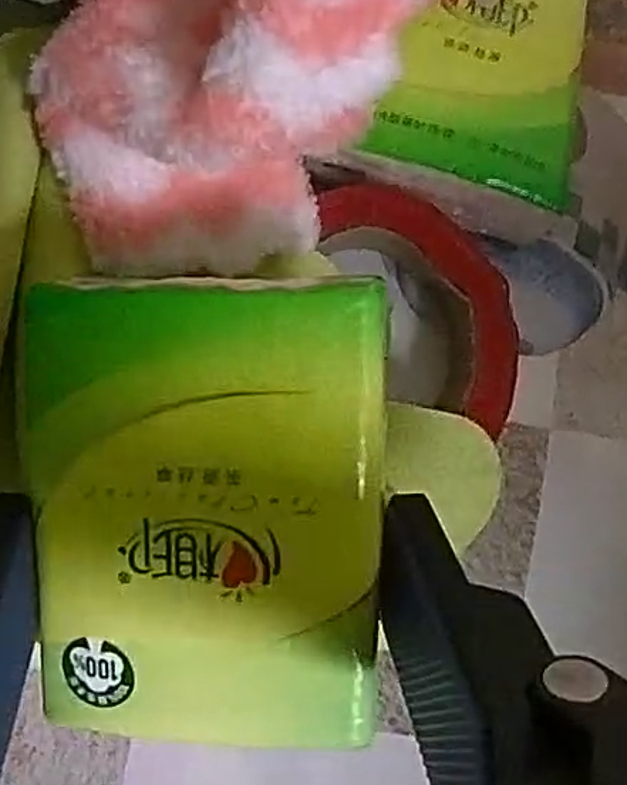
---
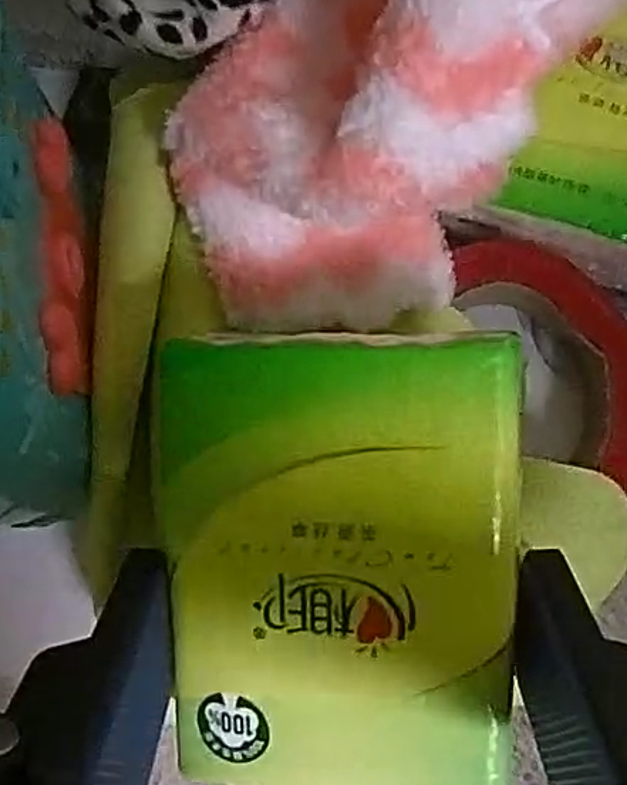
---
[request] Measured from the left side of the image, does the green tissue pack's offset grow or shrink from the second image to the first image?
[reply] Shrink
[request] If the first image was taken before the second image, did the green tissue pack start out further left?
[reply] Yes
